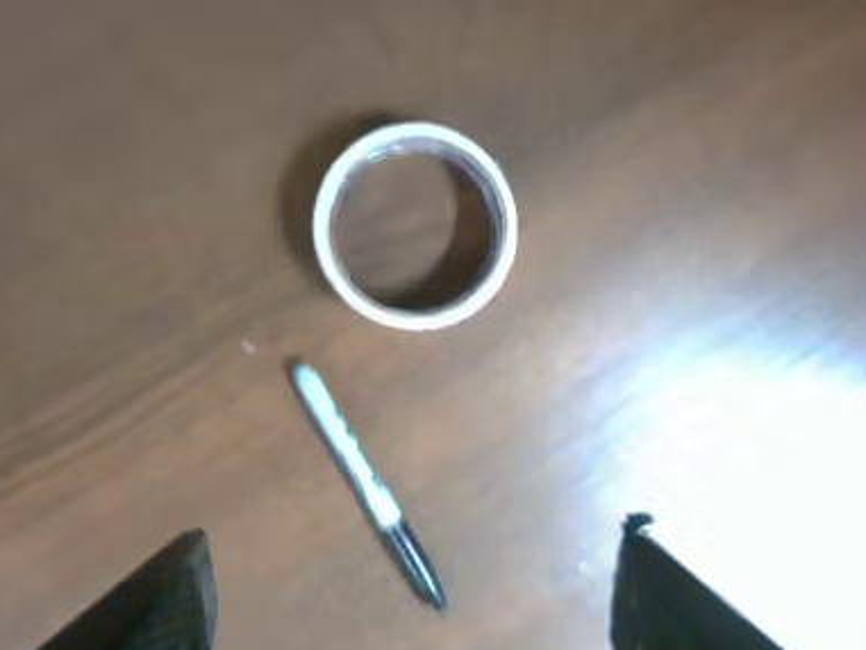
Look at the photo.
**Question:** Before the grasp: does the white tape roll fit within a 4 cm grip aperture?
[A] No
[B] Yes
**Answer:** A

**Question:** depth of the white tape roll
[A] 20 cm
[B] 34 cm
**Answer:** B

